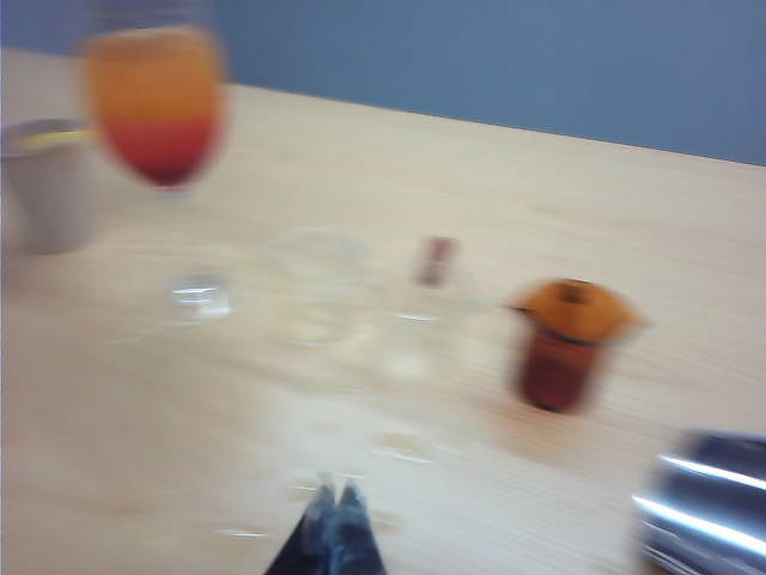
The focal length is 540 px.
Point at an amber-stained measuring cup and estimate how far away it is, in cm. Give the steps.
Location: (576, 316)
Edges: (520, 392), (592, 284)
Apparent span = sqrt((592 - 520)**2 + (392 - 284)**2) = 130 px
True span ~ 7.7 cm
Distance from the camera = focal length * true span / apparent span = 540 * 7.7 / 130 = 32.0 cm
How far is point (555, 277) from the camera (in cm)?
43.6
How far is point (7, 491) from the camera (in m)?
0.28
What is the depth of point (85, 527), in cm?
26.5
